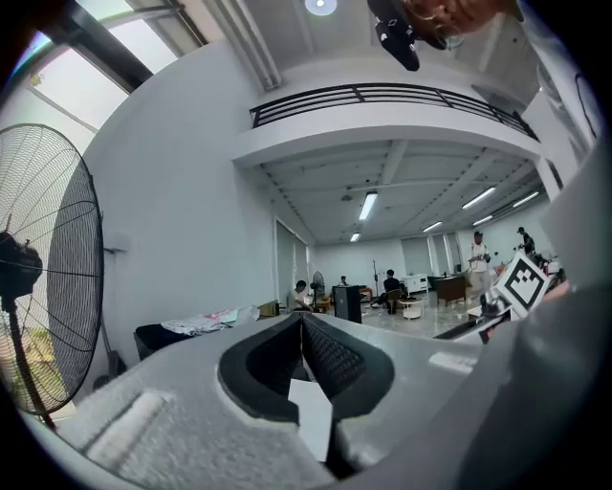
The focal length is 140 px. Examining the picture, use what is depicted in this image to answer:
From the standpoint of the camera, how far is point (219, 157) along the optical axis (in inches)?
49.12

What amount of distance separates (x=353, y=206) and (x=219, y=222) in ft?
9.848

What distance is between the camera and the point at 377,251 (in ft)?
16.326

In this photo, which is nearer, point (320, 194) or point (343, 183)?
point (343, 183)

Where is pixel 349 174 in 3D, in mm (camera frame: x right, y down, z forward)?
(765, -1164, 2257)

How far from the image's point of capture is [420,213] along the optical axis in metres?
3.943

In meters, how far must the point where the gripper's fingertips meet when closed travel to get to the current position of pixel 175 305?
1.088

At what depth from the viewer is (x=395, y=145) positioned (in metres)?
1.496

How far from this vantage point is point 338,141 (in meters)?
1.340

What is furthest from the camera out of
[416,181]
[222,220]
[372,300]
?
[372,300]

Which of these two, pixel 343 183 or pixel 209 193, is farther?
pixel 343 183

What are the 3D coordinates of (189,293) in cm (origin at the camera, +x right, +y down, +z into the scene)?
(-81.0, 35.5, 83.4)

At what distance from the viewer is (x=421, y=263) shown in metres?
4.733

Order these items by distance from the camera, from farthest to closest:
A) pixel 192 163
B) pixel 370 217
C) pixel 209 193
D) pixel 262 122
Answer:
1. pixel 370 217
2. pixel 262 122
3. pixel 209 193
4. pixel 192 163

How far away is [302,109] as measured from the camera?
5.471 feet

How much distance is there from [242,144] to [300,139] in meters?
0.751

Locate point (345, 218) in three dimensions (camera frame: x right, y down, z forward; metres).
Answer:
(1.199, -0.713, 4.075)

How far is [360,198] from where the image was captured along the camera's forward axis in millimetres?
3030

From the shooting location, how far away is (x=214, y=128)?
1.137 meters

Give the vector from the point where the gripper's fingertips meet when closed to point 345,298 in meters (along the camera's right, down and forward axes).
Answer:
(0.818, 1.050, 2.620)

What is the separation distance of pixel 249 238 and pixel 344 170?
5.925 feet

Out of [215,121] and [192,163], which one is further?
[215,121]

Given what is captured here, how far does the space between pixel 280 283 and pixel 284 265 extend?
49.1cm

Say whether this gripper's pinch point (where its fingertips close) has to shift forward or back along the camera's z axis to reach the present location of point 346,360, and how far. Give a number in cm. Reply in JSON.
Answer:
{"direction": "back", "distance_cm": 5.0}

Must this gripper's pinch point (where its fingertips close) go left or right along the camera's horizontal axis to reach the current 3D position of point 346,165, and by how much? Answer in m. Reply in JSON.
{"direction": "right", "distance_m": 0.647}

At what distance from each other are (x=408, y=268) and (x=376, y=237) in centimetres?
181.5

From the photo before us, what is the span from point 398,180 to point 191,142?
319.1 cm
